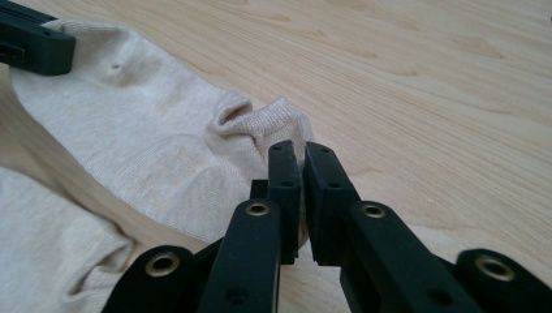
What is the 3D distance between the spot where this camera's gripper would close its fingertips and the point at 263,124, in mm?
24

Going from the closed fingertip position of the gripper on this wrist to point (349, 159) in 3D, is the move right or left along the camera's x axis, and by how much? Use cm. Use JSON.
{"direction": "right", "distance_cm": 3.4}

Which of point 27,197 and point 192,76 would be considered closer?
point 27,197

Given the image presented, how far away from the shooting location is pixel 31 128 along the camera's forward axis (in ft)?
0.59

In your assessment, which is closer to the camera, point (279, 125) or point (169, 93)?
point (279, 125)

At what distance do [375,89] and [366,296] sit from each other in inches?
6.53

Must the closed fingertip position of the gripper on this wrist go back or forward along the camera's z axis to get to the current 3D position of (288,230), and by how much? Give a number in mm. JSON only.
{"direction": "back", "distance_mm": 35}

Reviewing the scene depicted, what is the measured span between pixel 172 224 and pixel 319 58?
173mm

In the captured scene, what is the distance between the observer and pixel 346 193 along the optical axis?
0.07 metres

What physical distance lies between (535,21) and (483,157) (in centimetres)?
18.0

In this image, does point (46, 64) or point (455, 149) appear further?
point (455, 149)

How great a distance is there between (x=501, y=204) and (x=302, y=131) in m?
0.12

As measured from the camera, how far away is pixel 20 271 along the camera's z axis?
0.407 ft

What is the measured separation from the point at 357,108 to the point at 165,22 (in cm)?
18.5

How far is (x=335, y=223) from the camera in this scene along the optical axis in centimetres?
7.6

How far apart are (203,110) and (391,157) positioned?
112mm

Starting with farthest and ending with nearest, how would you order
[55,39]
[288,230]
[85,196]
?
[85,196] > [55,39] > [288,230]

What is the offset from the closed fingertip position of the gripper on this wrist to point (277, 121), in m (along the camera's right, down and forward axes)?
(-0.008, -0.020, 0.001)

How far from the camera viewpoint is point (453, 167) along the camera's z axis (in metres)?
0.16

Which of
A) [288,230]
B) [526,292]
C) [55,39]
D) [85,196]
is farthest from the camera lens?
[85,196]

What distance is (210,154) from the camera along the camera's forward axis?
12.3cm

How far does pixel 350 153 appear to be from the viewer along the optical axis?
167 millimetres

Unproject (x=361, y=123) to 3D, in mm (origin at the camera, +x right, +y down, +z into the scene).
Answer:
(55, -21, 181)

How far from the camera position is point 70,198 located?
0.15m

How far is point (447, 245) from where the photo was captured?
13.6 centimetres

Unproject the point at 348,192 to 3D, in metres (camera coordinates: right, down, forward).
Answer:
(0.019, 0.009, 0.074)

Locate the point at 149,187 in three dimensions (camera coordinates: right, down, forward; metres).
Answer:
(-0.047, 0.012, 0.105)
